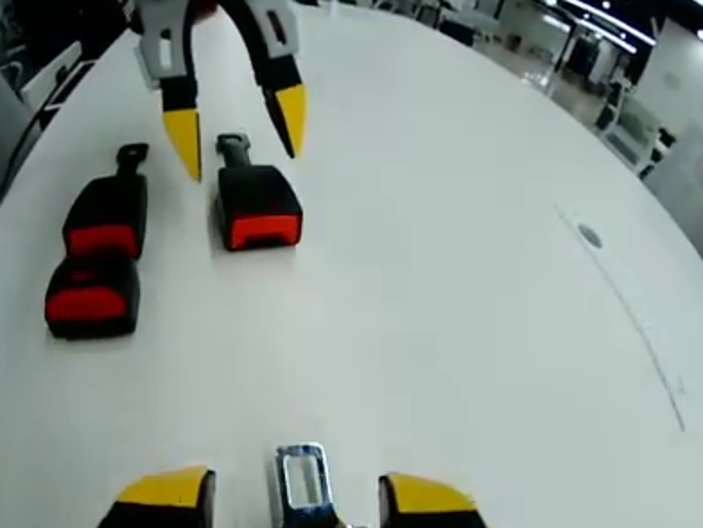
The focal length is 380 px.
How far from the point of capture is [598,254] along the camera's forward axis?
1.277 ft

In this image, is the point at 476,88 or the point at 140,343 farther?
the point at 476,88

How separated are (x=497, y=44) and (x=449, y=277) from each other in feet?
19.260

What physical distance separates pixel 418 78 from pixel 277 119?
0.532 metres

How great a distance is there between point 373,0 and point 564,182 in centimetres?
538.3

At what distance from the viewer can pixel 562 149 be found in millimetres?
633

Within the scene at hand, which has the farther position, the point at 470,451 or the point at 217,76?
the point at 217,76

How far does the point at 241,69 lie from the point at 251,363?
467mm

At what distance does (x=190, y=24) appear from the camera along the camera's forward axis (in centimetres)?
18.8

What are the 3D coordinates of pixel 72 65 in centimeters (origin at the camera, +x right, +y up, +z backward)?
(-63.9, 52.4, -65.2)

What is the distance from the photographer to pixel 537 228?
1.210ft

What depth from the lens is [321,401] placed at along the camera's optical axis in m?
0.181

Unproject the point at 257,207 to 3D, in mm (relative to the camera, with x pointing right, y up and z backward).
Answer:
(-55, 35, -222)

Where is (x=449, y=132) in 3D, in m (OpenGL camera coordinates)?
(0.136, 0.178, -0.482)

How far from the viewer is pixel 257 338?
19.6cm

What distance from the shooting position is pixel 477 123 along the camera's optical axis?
1.812 feet

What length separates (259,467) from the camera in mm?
149

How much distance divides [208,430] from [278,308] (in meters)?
0.082

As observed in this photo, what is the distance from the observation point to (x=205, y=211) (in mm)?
254

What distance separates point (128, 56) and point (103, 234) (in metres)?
0.503

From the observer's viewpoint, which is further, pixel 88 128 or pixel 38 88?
pixel 38 88

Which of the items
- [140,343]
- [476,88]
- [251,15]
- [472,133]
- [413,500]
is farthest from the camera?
[476,88]

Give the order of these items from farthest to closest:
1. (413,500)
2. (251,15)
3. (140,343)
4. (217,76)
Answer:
1. (217,76)
2. (251,15)
3. (140,343)
4. (413,500)
